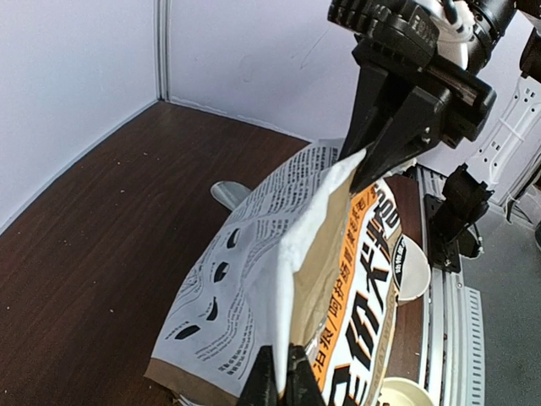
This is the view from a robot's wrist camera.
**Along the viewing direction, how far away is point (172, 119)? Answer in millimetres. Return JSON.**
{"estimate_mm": 634}

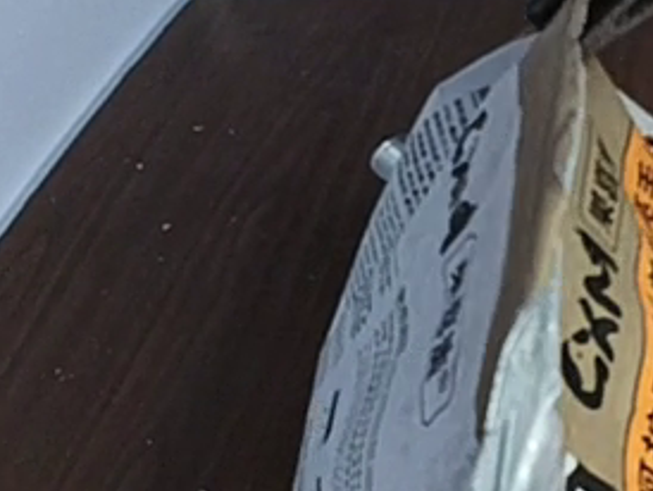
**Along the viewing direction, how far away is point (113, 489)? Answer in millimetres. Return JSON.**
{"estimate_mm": 455}

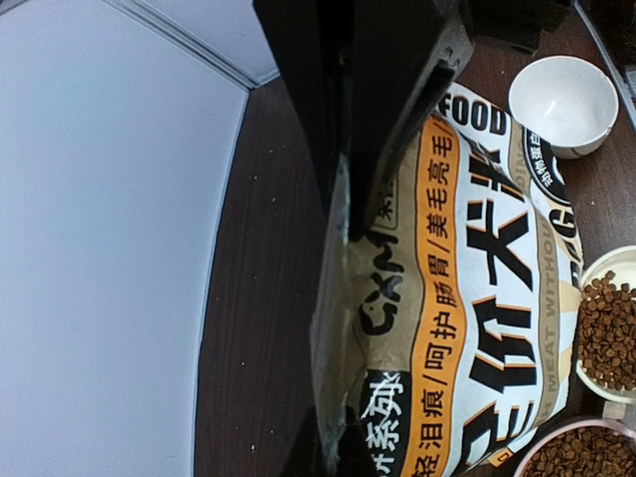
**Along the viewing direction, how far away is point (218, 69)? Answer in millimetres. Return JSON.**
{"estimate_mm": 713}

